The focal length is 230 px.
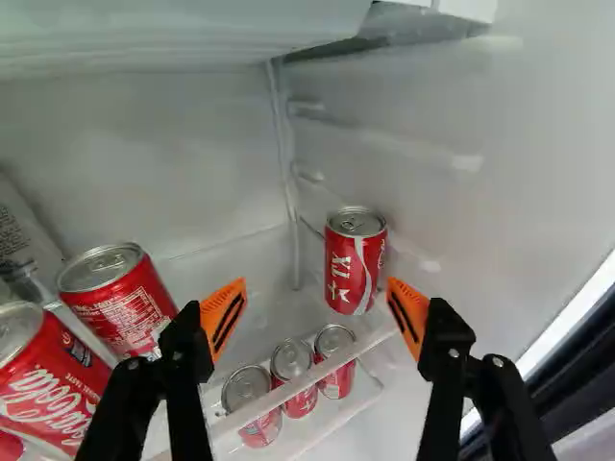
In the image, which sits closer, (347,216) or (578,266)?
(578,266)

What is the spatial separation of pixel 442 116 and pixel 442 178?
40 mm

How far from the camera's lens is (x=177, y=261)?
35.1cm

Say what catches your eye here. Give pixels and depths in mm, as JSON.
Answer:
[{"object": "side wall", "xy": [461, 221], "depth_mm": 162}, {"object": "fridge", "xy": [144, 144], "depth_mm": 277}, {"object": "red can", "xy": [354, 268], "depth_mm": 204}]

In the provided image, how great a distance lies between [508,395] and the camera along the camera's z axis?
9.2cm

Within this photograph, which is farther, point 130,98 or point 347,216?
point 130,98

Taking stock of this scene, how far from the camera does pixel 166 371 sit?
0.104 m

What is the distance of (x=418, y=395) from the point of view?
0.271 metres

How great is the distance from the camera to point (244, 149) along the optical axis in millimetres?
339

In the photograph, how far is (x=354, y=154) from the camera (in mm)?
238

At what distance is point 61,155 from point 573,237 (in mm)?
440

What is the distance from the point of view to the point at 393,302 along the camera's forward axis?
0.566 ft

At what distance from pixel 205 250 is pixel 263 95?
0.249m

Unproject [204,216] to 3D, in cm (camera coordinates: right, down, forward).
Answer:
(-17.2, -3.7, 34.8)

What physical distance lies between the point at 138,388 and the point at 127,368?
0.011 meters

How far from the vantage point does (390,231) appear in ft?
0.744

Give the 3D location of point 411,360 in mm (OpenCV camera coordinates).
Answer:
(108, 136, 259)
